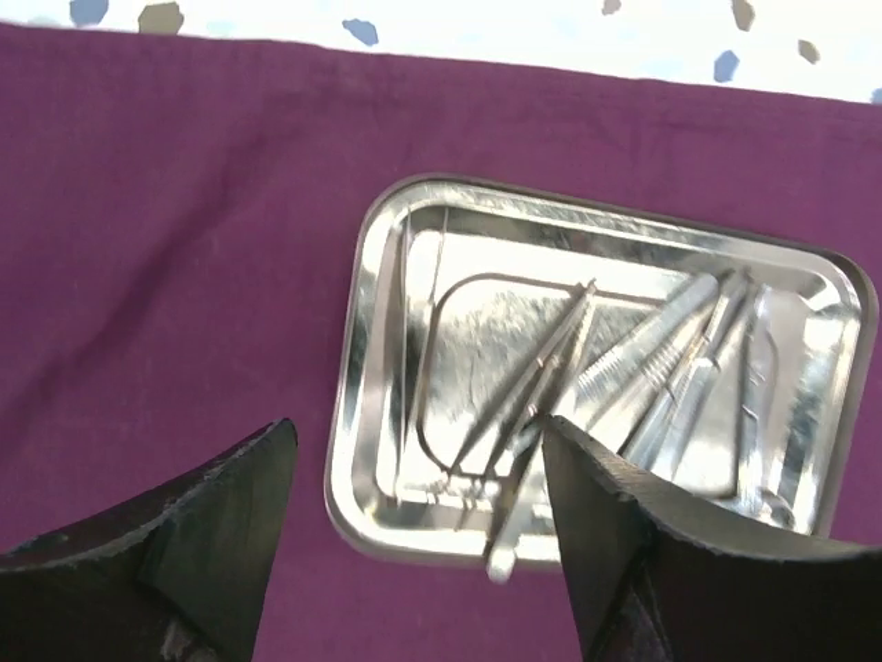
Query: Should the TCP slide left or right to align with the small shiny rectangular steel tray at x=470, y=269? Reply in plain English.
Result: Horizontally, the small shiny rectangular steel tray at x=470, y=269 is offset from the gripper to the right.
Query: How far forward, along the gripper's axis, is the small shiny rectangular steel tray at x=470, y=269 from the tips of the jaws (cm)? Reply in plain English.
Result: The approach-axis offset between the TCP and the small shiny rectangular steel tray at x=470, y=269 is 9.7 cm.
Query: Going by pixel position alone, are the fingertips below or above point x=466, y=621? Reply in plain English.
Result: The fingertips appear above point x=466, y=621 in the frame.
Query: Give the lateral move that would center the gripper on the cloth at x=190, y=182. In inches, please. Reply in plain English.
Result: The lateral move that lines the hand up with the cloth at x=190, y=182 is 3.7 in left.
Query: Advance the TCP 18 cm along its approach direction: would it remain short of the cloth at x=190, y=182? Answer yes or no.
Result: no
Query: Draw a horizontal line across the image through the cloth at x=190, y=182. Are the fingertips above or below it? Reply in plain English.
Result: The fingertips appear below the cloth at x=190, y=182 in the image.
